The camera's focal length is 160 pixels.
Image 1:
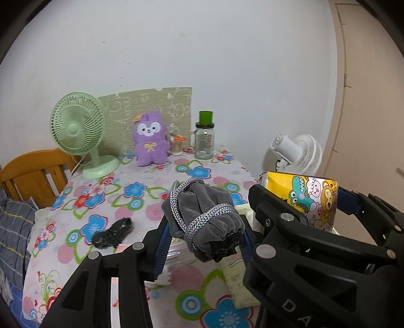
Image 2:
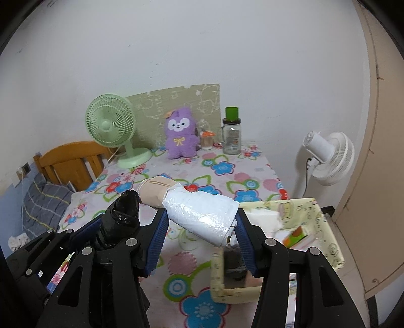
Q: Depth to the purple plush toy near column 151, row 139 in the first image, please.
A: 22.1 inches.
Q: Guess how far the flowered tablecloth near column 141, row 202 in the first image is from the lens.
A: 15.5 inches.
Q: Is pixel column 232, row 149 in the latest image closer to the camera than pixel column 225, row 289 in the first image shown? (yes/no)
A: No.
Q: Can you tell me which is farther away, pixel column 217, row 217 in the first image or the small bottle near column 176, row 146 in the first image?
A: The small bottle near column 176, row 146 in the first image.
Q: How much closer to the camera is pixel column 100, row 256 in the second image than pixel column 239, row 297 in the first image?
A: 3.2 inches.
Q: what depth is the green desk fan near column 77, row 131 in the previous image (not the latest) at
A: 14.3 inches.
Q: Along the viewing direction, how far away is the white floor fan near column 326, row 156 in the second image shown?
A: 21.8 inches.
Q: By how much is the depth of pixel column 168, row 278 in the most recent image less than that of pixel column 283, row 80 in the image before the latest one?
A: 17.6 inches.
